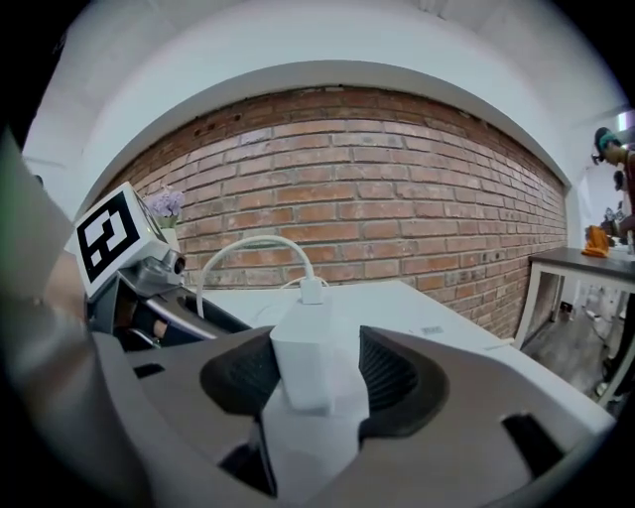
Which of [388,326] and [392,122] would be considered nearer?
[388,326]

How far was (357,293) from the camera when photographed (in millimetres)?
363

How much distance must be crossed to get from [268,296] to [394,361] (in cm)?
37.8

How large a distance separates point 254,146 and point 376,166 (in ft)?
1.330

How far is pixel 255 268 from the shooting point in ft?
1.471

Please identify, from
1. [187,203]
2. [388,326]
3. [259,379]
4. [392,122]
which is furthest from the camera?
[187,203]

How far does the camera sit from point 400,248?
42.8 centimetres

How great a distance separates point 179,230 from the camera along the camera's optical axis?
451mm

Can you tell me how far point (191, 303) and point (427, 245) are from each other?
1.894 ft

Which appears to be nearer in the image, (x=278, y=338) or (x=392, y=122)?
(x=278, y=338)

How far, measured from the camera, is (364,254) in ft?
1.419

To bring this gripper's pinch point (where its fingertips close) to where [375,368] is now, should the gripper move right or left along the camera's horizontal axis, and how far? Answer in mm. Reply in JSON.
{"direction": "right", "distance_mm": 45}

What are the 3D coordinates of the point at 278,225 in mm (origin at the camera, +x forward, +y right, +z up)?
(435, -120, 83)

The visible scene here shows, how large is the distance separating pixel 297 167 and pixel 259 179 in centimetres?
12.5

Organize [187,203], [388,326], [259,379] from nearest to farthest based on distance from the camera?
1. [259,379]
2. [388,326]
3. [187,203]

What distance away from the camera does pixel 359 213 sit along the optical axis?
423 mm

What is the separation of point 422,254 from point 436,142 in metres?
0.428

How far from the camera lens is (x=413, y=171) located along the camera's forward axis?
40.7 cm

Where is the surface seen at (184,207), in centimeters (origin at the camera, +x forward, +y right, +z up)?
(44.4, -51.1, 17.4)

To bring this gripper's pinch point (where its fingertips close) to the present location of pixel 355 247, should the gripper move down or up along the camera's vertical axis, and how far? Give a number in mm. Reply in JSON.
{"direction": "up", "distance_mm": 71}

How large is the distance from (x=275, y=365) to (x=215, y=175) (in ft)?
1.958

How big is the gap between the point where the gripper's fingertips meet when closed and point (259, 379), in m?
0.052

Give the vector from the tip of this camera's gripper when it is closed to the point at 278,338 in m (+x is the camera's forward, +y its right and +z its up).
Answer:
(-0.037, -0.014, 0.009)

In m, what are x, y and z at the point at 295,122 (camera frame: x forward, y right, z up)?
(0.408, -0.079, 0.443)

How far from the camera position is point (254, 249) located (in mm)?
444

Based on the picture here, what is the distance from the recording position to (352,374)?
4.85 inches

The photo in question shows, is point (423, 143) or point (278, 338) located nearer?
point (278, 338)
